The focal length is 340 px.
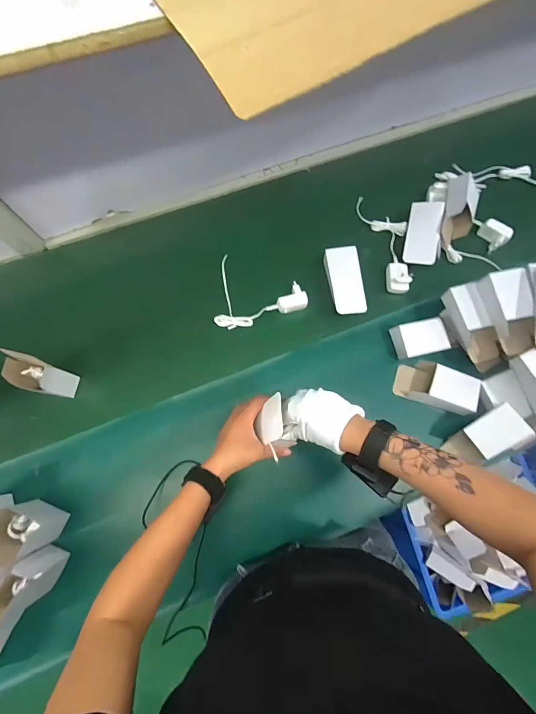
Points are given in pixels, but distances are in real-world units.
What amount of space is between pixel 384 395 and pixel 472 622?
3.311 ft

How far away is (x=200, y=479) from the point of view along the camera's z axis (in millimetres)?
453

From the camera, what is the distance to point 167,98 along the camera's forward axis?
663 mm

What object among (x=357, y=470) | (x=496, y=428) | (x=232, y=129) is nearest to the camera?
(x=357, y=470)

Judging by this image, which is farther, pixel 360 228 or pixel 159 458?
pixel 360 228

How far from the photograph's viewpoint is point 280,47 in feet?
0.976

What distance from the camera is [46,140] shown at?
598 mm

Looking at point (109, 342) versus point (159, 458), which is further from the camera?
point (109, 342)

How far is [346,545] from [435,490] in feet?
0.794

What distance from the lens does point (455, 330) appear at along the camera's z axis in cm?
67.1

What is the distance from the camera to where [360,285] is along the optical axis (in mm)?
689

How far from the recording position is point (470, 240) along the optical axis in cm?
77.2

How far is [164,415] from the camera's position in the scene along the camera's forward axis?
2.088ft

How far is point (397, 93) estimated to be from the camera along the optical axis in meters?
0.766

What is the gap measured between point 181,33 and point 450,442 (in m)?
0.692

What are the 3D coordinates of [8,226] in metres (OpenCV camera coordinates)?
(-0.503, -0.254, 0.662)

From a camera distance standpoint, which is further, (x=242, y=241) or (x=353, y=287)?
(x=242, y=241)

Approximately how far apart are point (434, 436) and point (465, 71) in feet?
2.782

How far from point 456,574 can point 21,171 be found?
1339 millimetres

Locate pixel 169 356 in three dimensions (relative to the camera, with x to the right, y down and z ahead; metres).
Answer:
(-0.226, -0.002, 0.786)

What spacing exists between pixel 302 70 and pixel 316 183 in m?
0.498

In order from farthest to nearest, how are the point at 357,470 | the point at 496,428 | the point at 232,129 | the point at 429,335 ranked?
the point at 232,129 → the point at 429,335 → the point at 496,428 → the point at 357,470

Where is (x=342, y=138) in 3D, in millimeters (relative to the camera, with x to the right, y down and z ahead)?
(173, -509, 794)
